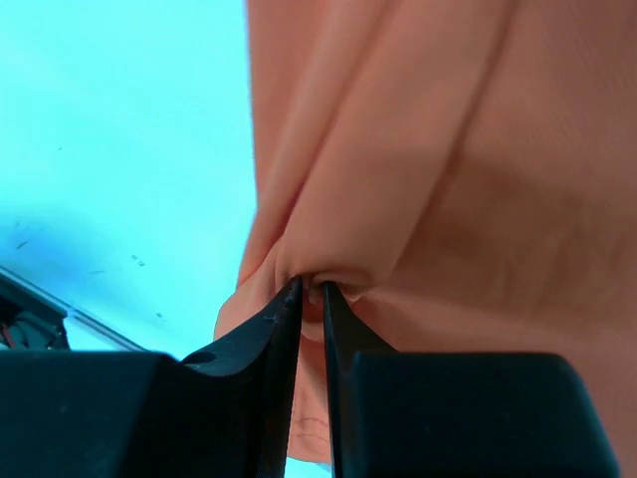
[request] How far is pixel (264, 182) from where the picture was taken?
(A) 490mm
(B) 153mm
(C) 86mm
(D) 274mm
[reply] (B)
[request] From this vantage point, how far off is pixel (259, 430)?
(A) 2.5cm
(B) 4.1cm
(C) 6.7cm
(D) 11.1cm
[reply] (C)
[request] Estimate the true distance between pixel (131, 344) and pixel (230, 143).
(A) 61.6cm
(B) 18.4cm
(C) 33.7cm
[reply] (B)
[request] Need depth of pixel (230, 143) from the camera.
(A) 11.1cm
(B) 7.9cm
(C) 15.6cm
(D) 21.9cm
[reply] (C)
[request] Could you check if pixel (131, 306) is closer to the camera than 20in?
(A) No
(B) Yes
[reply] (B)
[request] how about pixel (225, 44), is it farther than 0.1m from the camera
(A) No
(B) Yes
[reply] (B)
